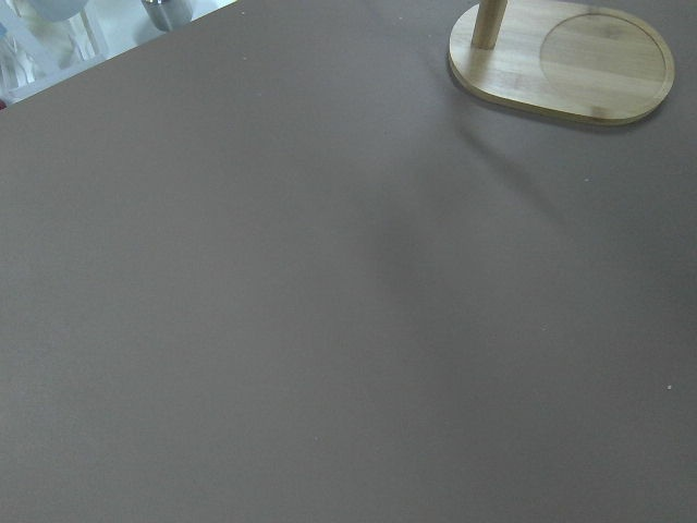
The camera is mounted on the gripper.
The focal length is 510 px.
nearer the camera, point column 435, row 506 or point column 436, row 17	Point column 435, row 506.
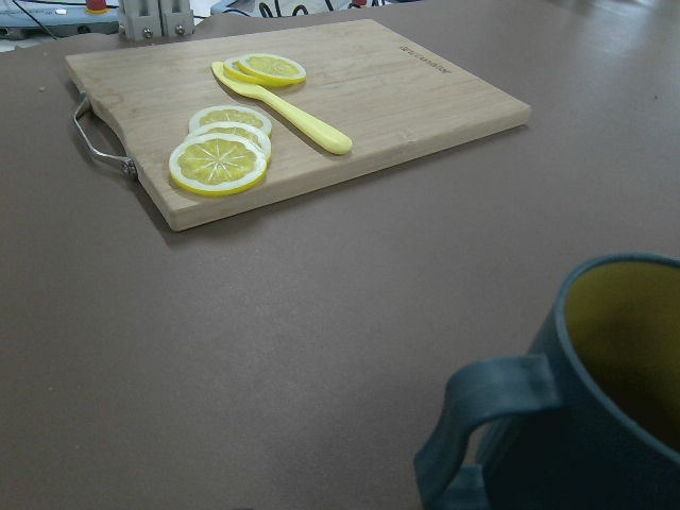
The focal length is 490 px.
nearer the camera, point column 428, row 210 or point column 185, row 185	Point column 185, row 185.
